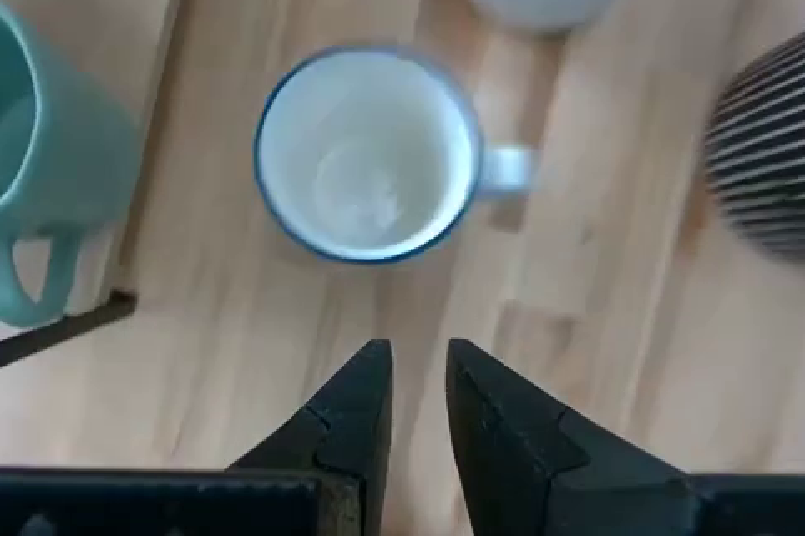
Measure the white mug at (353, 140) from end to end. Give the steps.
Actual size ≈ 8.4 cm
Opposite edges: (288, 75), (447, 234)
Apparent size = √((447 - 288)² + (234 - 75)²) = 225 px
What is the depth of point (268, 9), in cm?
30.5
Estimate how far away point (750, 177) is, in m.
0.279
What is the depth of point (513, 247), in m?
0.310
